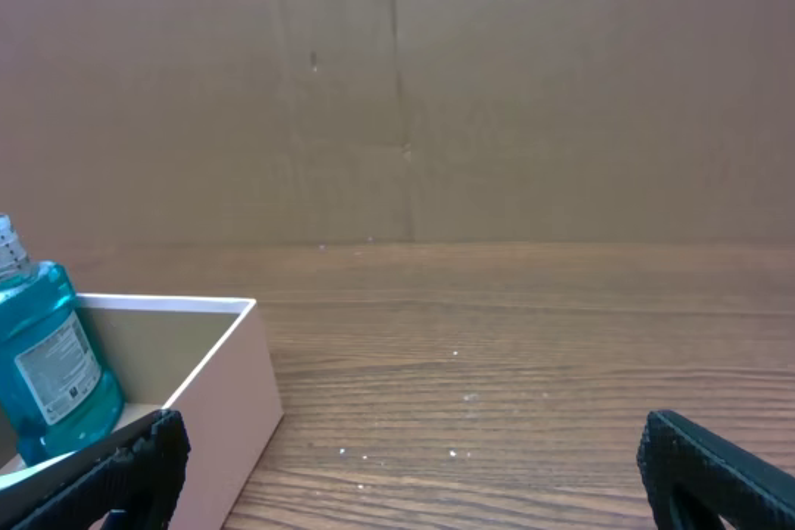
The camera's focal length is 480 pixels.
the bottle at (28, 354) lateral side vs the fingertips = left
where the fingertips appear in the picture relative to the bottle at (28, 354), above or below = below
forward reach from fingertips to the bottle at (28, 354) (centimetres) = 17
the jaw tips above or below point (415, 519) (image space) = above
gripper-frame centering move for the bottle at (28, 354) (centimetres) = left 24, then down 10
